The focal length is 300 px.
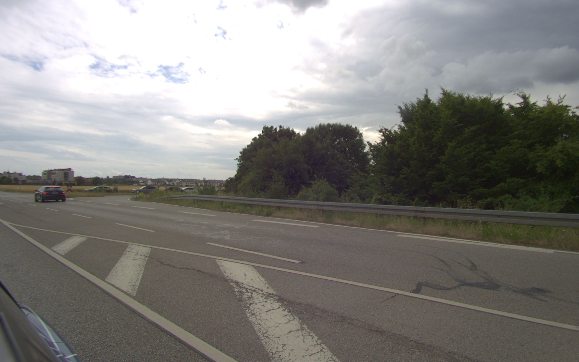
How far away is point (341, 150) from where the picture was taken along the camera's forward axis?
109ft

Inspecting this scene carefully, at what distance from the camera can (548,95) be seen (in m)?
15.8

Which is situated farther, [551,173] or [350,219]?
[551,173]

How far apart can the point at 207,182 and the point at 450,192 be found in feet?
57.8

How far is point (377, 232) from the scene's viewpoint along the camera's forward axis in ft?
28.9

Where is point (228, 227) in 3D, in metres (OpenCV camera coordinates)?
(-1.93, 1.57, 10.25)

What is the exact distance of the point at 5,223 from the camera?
12.1m

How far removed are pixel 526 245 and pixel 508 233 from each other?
29.4 inches

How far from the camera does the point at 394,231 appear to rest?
8.90m

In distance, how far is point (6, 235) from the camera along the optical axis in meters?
9.15

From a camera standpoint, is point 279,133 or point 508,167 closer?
point 508,167

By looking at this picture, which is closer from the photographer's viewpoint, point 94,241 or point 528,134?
point 94,241

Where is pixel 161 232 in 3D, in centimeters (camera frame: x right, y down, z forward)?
(-387, 159, 944)

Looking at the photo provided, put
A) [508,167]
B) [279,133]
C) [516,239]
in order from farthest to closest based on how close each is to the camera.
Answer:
[279,133] > [508,167] > [516,239]

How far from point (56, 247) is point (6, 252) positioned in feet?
2.92

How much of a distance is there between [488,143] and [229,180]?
2727 cm

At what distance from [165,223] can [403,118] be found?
44.8ft

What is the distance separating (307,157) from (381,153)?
8846 mm

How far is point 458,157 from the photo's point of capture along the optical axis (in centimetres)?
1401

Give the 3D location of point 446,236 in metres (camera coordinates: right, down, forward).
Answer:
(4.26, 1.45, 7.94)

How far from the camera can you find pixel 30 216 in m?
14.8

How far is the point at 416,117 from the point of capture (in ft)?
55.1

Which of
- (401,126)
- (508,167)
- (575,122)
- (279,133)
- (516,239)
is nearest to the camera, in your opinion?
(516,239)
